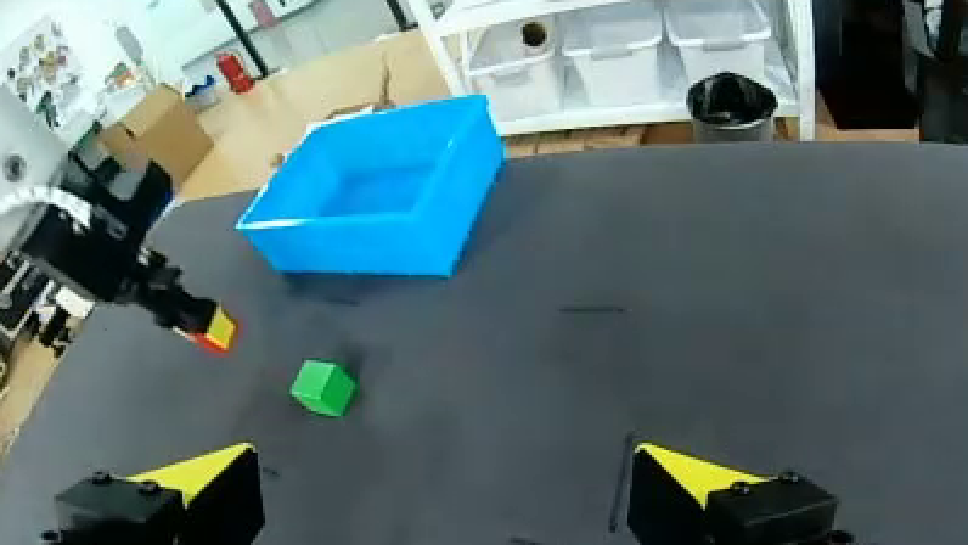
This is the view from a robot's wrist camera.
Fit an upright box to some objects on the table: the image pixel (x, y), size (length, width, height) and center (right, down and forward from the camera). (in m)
green cube: [319, 388]; [0.036, 0.032, 0.027]; [-0.117, 0.088, 0.358] m

